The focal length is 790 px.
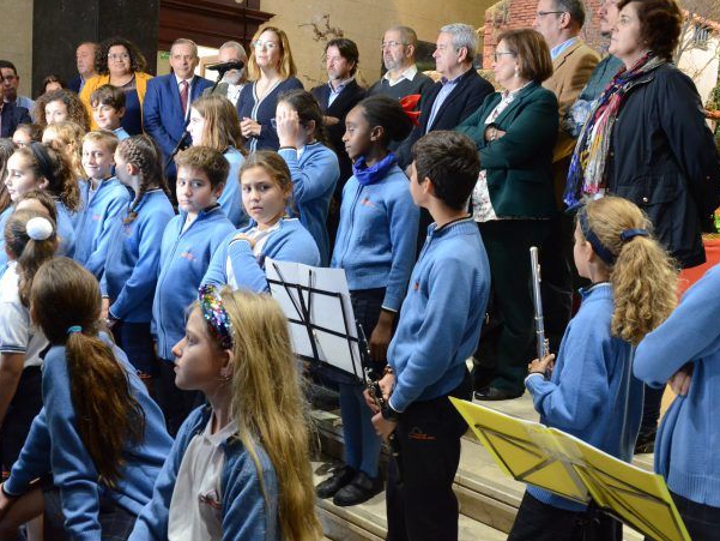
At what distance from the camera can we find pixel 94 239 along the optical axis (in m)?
4.06

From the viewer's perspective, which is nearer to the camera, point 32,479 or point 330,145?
point 32,479

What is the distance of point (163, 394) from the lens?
11.4 feet

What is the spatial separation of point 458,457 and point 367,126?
1.34 m

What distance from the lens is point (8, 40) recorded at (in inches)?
308

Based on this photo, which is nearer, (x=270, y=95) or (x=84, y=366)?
(x=84, y=366)

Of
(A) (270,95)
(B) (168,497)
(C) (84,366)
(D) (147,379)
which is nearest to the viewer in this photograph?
(B) (168,497)

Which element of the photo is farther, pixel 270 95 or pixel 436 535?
pixel 270 95

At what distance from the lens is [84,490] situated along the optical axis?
218 cm

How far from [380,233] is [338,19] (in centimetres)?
808

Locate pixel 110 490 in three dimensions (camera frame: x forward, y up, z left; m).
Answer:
(2.23, -0.61, 0.69)

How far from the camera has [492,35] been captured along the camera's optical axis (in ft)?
28.1

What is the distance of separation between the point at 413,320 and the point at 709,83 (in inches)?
226

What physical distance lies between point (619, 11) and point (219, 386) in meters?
1.90

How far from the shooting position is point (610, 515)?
1.64 meters

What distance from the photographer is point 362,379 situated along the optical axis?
2471 millimetres

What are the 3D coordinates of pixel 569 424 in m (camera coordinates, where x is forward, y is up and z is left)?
(1.91, -0.37, -0.51)

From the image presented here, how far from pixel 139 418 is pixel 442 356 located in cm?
87

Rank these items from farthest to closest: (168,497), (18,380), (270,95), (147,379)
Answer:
(270,95) → (147,379) → (18,380) → (168,497)

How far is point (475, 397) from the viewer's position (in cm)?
345

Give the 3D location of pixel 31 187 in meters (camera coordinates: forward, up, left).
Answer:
(3.82, 0.39, 1.56)

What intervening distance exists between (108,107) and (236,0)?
524 cm

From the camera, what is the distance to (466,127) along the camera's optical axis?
3.57 m
